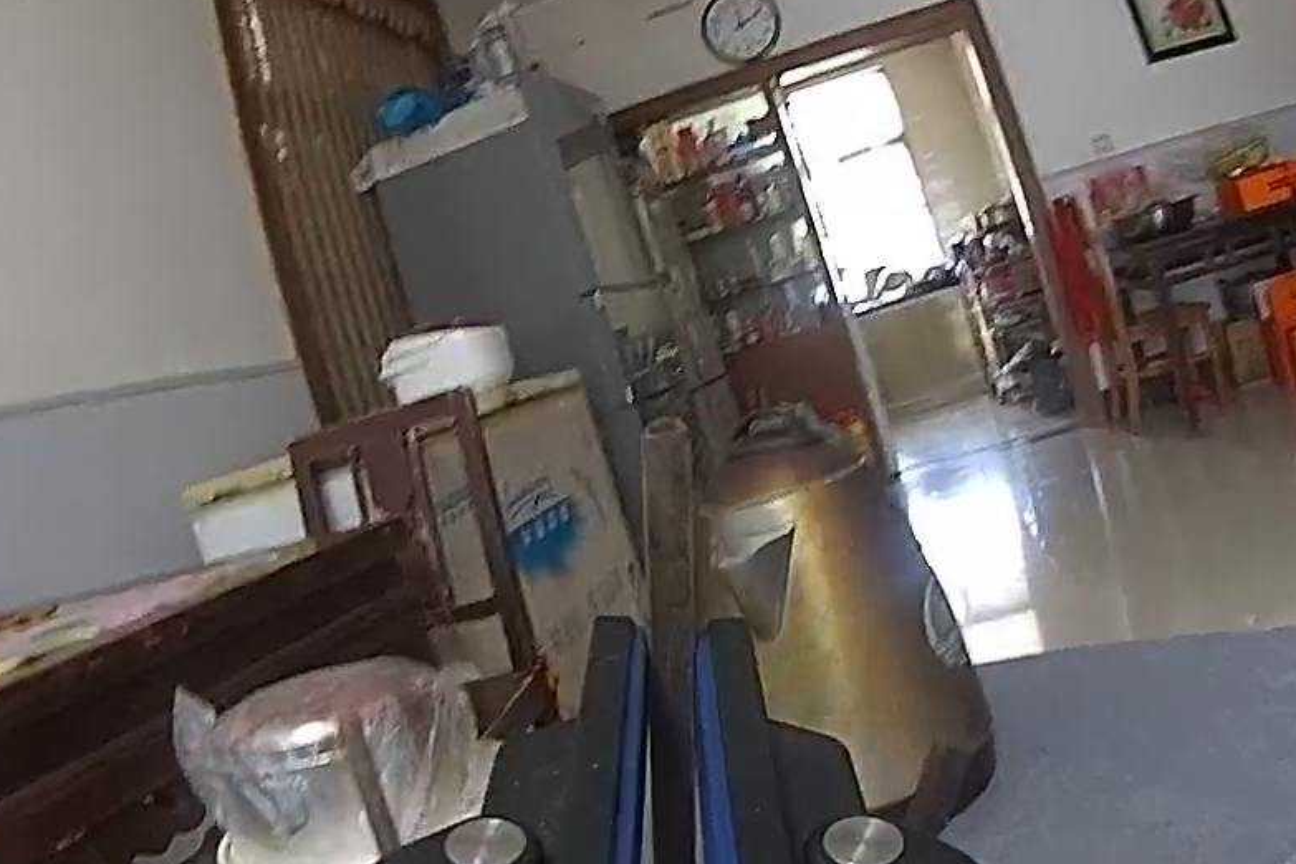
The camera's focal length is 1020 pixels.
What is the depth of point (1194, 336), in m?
3.728
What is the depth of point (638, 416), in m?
2.910
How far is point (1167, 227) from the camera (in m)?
3.629
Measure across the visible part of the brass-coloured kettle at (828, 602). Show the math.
Real size ≈ 20.7 cm
Endpoints: (743, 429), (916, 781)
Size in pixels = √((916 − 743)² + (781 − 429)²) = 392 px
